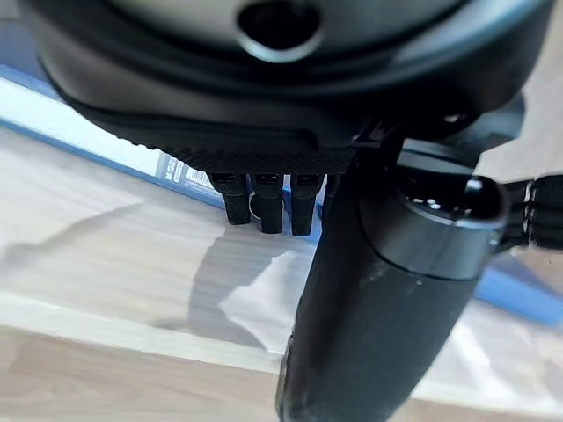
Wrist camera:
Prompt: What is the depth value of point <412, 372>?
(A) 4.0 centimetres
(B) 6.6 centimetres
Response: B

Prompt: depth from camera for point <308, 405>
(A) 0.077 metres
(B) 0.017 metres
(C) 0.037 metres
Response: A

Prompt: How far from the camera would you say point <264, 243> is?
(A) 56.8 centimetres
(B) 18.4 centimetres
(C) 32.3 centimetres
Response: B

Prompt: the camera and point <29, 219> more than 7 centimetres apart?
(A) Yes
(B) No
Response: A

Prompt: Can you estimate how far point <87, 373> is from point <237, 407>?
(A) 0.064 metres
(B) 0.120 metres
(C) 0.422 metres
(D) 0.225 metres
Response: A

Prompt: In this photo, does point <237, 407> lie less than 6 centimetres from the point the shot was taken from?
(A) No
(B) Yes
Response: A

